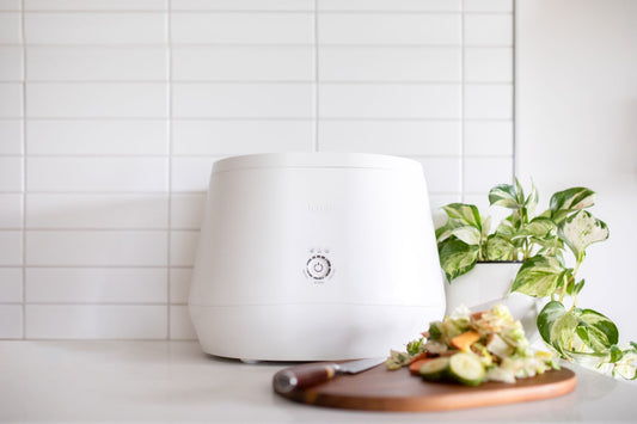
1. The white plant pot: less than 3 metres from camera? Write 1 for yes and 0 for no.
1
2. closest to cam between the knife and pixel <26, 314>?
Out of the knife and pixel <26, 314>, closest to the camera is the knife.
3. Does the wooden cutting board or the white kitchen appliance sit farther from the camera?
From the camera's viewpoint, the farther of the wooden cutting board and the white kitchen appliance is the white kitchen appliance.
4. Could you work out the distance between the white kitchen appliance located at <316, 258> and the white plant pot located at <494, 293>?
The 3D distance between the white kitchen appliance located at <316, 258> and the white plant pot located at <494, 293> comes to 0.31 metres.
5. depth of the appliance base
Along the camera's viewing axis, the appliance base is 1.19 metres out.
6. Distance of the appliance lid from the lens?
The camera sees the appliance lid at a depth of 1.22 metres.
